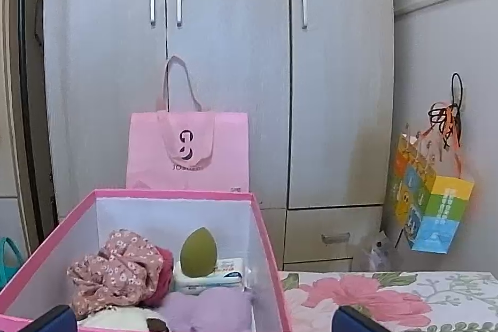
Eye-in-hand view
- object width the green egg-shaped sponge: 1.5 in.
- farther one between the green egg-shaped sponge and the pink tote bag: The pink tote bag.
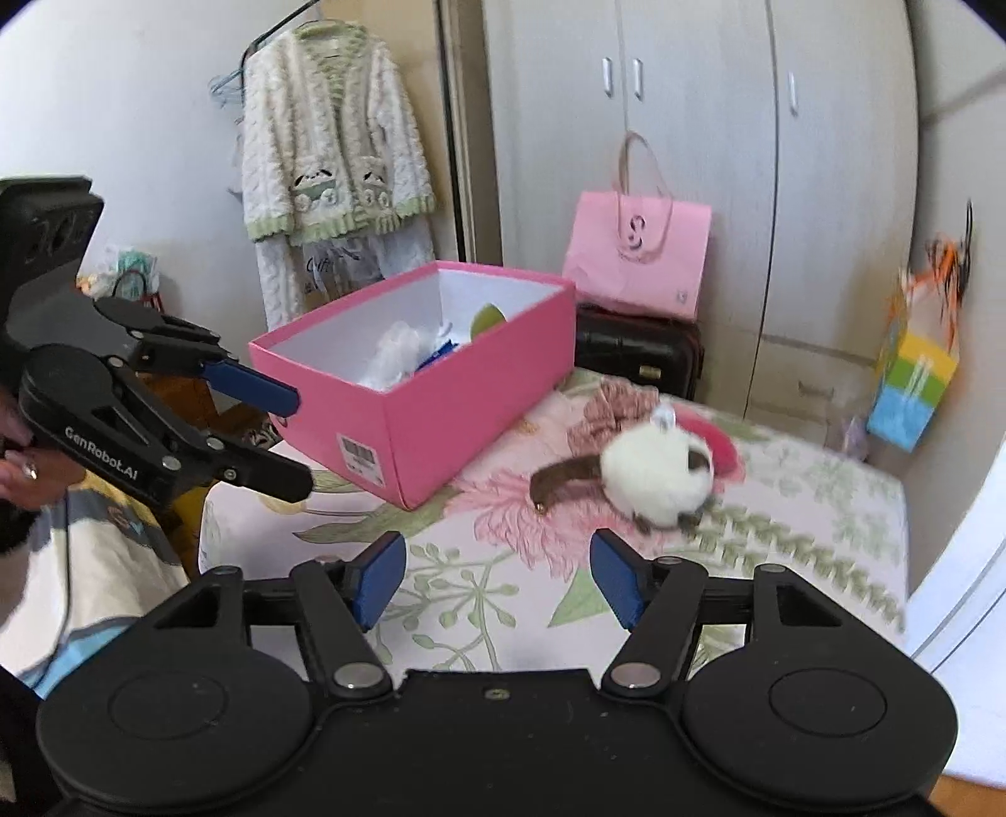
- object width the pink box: 12.7 in.
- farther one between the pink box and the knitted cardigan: The knitted cardigan.
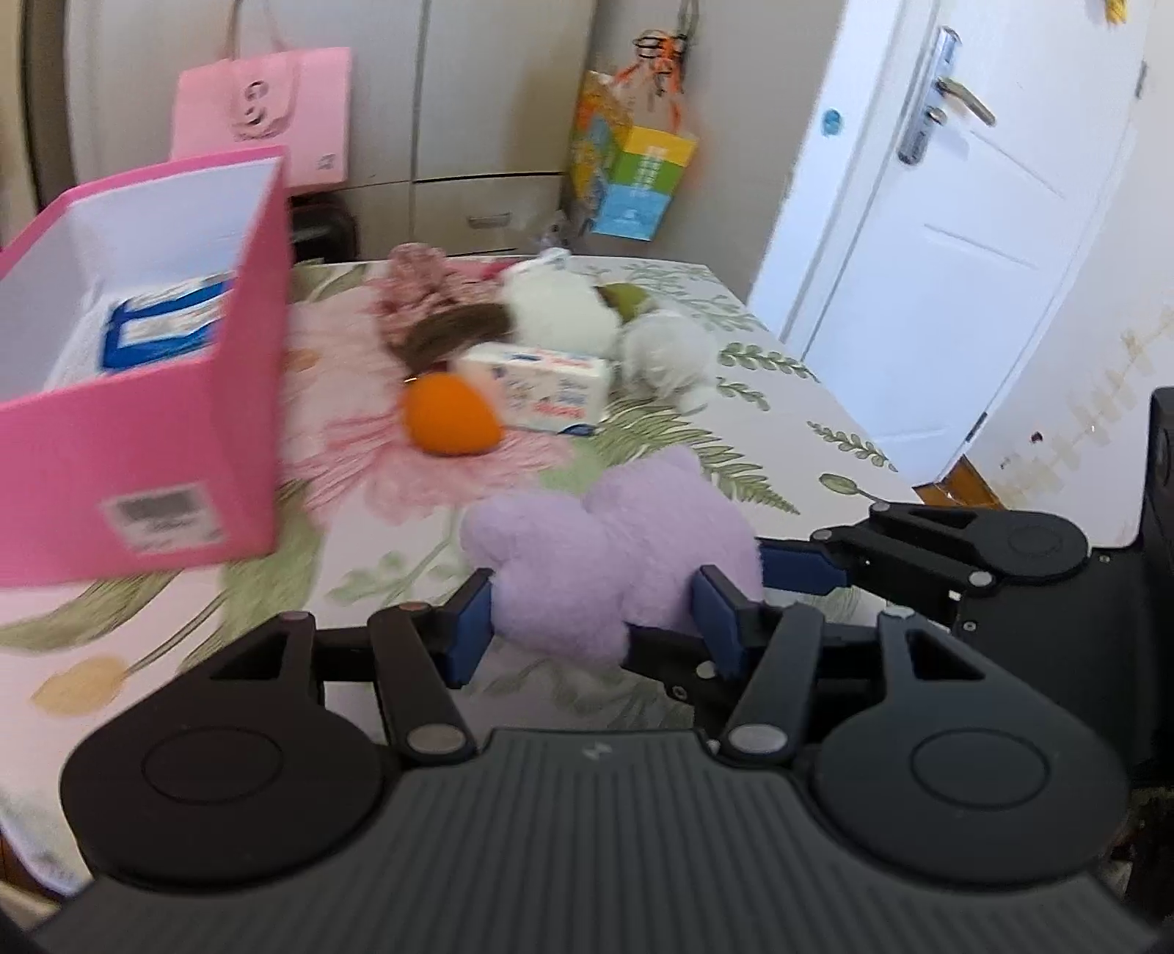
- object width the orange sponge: 1.8 in.
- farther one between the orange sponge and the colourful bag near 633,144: The colourful bag.
